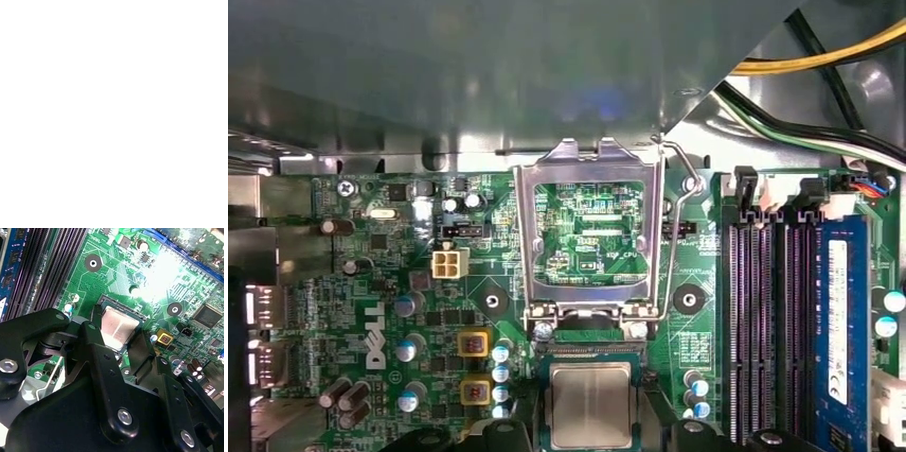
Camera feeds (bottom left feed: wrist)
1. Which is closer to the camera if you compare the cpu located at (116, 328) and pixel (70, 335)?
pixel (70, 335)
2. Which is closer to the camera if you compare pixel (126, 349) and pixel (162, 258)?
pixel (162, 258)
3. Which is closer to the camera if you compare pixel (28, 361) and pixel (207, 300)?
pixel (28, 361)
4. Which is closer to the camera if you compare pixel (118, 340) and pixel (62, 241)?
pixel (62, 241)
5. The cpu located at (116, 328) to pixel (70, 335), how far?
about 5 cm
6. What is the Euclidean distance between pixel (118, 340) and pixel (62, 241)?
about 9 cm
7. Between pixel (162, 258) and pixel (207, 300), what's the distance?
about 5 cm
